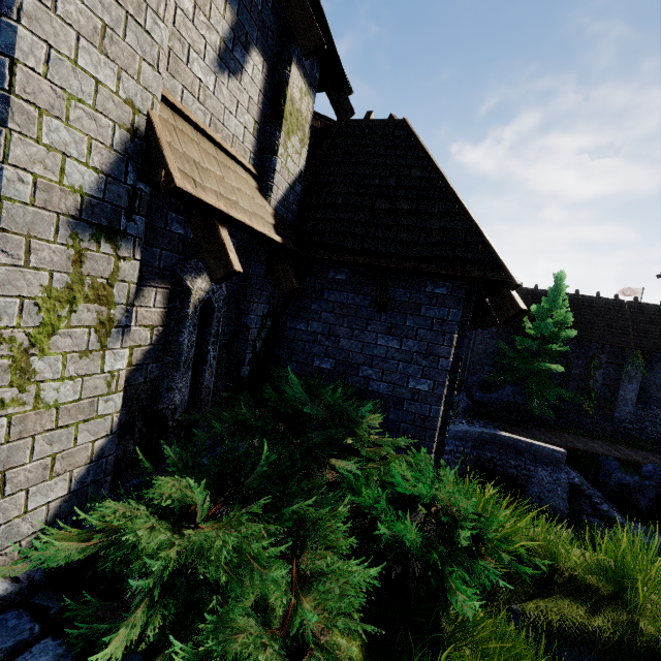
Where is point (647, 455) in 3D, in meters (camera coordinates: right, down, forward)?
(17.52, 6.95, 18.30)

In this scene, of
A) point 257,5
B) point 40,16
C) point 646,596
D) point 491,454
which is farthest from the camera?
point 491,454

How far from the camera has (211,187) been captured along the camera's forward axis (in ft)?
10.4

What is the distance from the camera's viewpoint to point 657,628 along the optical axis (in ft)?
13.0

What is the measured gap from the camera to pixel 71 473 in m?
2.54

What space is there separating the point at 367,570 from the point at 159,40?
4409mm

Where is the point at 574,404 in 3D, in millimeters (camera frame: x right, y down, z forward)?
(16617, 5024, 22484)

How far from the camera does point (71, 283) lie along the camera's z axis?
229 cm

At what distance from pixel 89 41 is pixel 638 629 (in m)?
7.76

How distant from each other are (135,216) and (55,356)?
1212 mm

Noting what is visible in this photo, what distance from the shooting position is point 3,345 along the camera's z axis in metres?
1.99

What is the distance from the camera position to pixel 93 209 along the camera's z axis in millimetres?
2340

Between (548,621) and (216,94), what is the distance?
289 inches

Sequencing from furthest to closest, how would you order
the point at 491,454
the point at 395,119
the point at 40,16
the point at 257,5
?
the point at 491,454, the point at 395,119, the point at 257,5, the point at 40,16

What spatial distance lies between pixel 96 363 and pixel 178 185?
1513mm

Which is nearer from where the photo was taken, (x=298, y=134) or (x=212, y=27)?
(x=212, y=27)

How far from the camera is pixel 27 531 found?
2.31m

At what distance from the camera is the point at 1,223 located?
1.88 metres

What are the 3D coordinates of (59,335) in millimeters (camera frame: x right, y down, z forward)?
(-1867, 32, 2275)

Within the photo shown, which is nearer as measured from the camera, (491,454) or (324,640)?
(324,640)

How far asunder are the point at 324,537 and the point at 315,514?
398 millimetres

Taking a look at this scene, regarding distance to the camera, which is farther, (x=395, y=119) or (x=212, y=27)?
(x=395, y=119)

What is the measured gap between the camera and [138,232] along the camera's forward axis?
2719 millimetres
